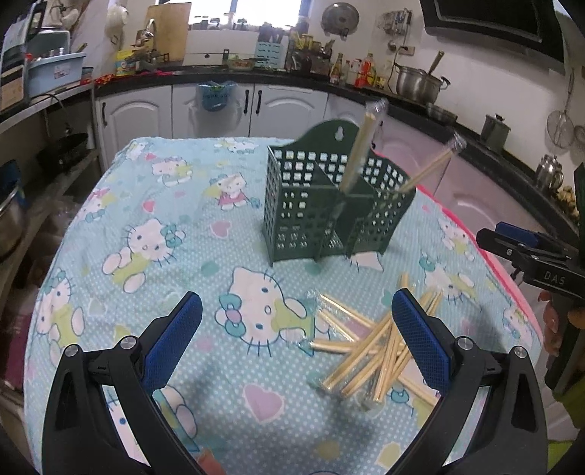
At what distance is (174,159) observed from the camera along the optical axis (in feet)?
1.476

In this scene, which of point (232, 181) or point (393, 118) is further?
point (393, 118)

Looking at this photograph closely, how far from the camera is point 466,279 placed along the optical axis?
0.311 metres

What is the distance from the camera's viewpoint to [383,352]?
0.634ft

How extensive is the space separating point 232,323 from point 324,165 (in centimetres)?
21.8

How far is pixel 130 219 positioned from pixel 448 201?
30.49 inches

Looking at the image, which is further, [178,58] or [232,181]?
[178,58]

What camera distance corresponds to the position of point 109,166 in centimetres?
93.8

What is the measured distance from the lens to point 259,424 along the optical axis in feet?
0.463

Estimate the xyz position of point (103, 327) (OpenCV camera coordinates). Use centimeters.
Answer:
(-19.2, 9.4, 16.6)

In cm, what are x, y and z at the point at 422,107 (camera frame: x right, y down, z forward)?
(55.4, -55.1, 76.6)

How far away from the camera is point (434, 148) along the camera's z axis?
0.593 metres

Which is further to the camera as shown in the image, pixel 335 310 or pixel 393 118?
pixel 393 118

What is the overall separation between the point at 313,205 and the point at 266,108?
105.1 centimetres

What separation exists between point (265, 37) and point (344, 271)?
1702 millimetres

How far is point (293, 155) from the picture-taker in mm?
270

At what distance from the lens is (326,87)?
3.522 feet

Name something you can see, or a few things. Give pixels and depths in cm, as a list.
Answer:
- tablecloth (142,202): 32.5 cm
- green holder (302,214): 24.4 cm
